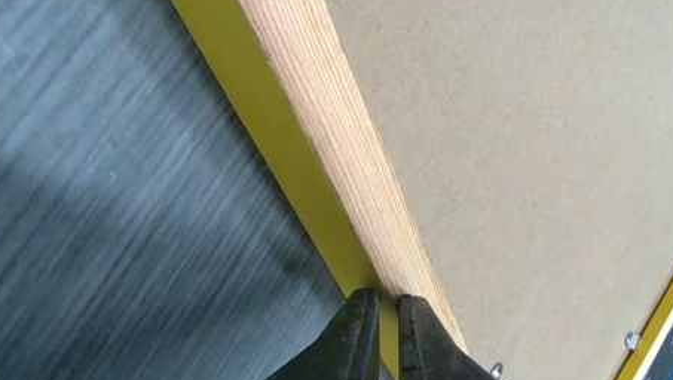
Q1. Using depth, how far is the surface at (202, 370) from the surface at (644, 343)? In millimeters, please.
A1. about 273 millimeters

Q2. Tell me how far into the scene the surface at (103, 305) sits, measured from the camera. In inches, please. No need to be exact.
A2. about 5 inches

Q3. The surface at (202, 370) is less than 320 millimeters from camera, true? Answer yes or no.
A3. yes

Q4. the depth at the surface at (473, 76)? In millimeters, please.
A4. about 171 millimeters

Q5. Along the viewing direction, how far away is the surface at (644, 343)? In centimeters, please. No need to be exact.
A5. about 32 centimeters

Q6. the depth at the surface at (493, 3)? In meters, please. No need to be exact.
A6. about 0.17 meters

